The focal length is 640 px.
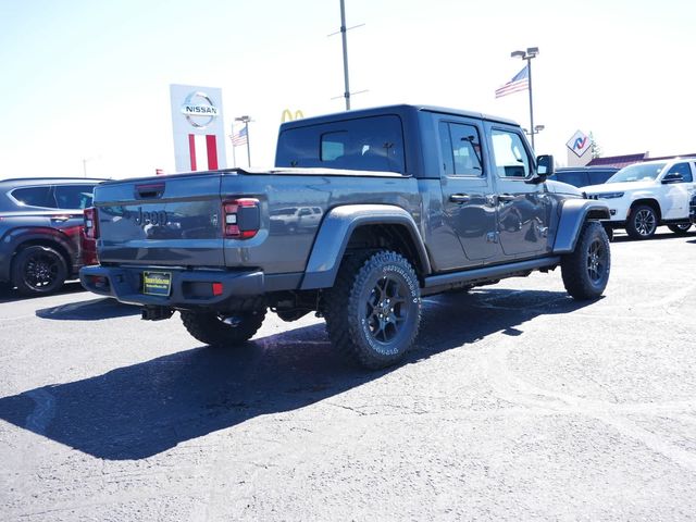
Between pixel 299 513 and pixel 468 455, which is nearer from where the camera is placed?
pixel 299 513

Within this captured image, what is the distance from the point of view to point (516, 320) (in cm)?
624

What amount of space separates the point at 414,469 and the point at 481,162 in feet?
11.7

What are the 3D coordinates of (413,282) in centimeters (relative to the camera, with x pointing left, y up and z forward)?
(-50, -16, 482)

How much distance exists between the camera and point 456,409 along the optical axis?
3631 millimetres

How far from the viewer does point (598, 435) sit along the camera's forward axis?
10.4ft

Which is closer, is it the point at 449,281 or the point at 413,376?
the point at 413,376

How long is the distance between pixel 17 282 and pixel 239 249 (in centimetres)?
683

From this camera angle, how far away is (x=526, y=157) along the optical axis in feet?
21.6

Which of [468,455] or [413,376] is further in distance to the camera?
[413,376]

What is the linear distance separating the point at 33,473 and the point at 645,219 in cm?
1460

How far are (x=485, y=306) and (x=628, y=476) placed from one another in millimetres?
4559

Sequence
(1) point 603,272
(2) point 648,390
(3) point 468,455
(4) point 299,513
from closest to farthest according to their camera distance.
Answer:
(4) point 299,513 → (3) point 468,455 → (2) point 648,390 → (1) point 603,272

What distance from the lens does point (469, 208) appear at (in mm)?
5422

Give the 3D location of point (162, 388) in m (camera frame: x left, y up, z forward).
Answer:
(1.27, -0.87, 4.35)

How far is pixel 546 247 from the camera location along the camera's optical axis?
263 inches

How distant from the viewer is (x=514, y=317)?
253 inches

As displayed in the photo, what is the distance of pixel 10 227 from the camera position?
916cm

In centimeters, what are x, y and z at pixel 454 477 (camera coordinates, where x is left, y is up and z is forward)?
(-46, -94, 276)

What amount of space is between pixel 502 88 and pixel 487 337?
22252 mm

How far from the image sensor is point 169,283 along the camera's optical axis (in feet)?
13.3

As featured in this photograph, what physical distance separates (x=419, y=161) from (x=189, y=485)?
3.15 metres

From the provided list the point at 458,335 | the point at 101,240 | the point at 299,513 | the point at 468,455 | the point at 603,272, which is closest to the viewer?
the point at 299,513
